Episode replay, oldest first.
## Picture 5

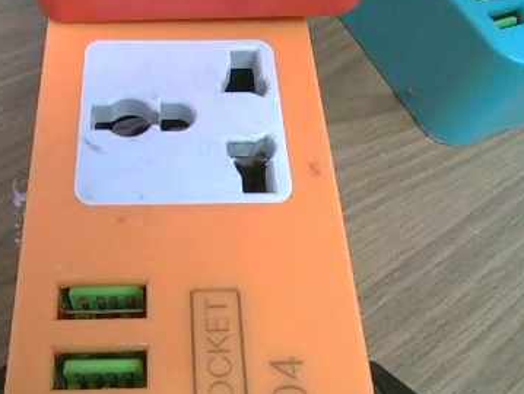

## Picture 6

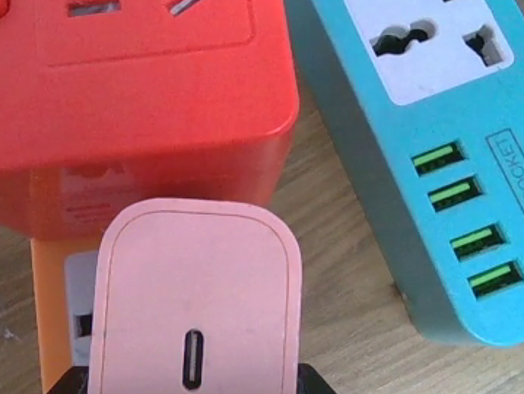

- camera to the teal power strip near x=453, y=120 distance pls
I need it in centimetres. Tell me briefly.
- Roughly 14.7 cm.
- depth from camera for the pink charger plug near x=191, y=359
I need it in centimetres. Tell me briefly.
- Looks like 7.5 cm.
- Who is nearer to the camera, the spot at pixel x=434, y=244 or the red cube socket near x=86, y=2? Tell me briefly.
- That's the red cube socket near x=86, y=2.
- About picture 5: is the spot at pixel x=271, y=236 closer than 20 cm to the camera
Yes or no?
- Yes
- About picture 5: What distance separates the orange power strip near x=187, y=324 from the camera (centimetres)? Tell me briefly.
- The camera is 7.8 cm from the orange power strip near x=187, y=324.
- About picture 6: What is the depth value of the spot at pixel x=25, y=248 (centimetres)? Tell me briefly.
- About 16.0 cm.
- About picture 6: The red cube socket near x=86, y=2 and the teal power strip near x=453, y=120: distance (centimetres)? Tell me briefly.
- 9.8 cm
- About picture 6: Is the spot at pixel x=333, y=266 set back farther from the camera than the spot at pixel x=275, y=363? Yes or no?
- Yes
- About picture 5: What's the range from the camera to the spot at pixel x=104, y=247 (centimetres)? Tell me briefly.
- Approximately 8.1 cm.
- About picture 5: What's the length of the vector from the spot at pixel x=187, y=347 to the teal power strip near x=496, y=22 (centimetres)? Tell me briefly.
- 11.3 cm
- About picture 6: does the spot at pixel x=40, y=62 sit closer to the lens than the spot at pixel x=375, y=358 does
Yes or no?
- Yes
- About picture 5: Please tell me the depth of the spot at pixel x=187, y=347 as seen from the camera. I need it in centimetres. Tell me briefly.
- Roughly 7.7 cm.
